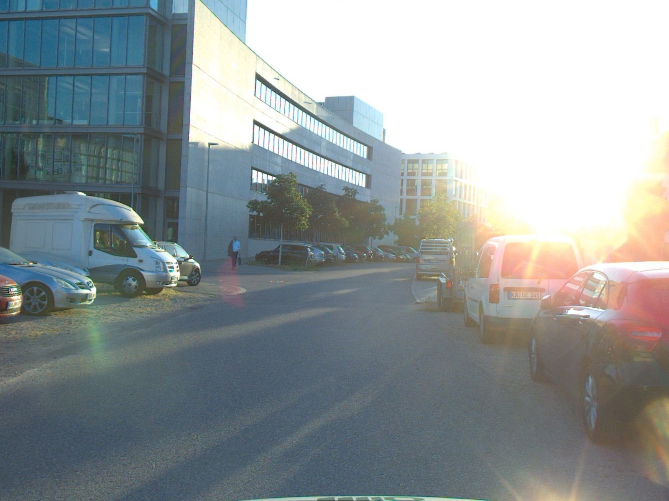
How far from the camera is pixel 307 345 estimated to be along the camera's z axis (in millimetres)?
10988

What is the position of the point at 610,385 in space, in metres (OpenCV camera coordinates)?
(2.17, 1.02, 5.32)

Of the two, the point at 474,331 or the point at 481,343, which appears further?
the point at 474,331

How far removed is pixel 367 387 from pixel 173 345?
416cm

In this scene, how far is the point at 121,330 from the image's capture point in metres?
12.5

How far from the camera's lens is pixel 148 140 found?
141 feet

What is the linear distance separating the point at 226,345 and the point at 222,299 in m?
9.58

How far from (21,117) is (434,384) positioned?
42.1 meters

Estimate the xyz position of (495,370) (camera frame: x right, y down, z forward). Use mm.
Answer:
(2145, 1534, 9013)

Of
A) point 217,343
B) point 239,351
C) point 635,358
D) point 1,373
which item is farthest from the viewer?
point 217,343

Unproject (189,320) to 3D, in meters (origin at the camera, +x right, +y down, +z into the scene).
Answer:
(-3.14, 1.43, 14.61)

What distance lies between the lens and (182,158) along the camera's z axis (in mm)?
42746

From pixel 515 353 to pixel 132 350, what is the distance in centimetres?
587

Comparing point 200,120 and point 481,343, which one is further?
point 200,120

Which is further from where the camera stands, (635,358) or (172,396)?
(172,396)

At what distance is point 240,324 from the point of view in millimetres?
13973

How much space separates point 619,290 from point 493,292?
549cm

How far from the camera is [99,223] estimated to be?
18528 millimetres

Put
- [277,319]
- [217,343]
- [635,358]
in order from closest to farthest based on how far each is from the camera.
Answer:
[635,358], [217,343], [277,319]

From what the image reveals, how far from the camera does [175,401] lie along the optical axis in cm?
681

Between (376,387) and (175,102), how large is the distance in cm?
3815

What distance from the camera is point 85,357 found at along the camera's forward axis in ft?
30.8

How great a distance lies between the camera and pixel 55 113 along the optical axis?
42530 mm
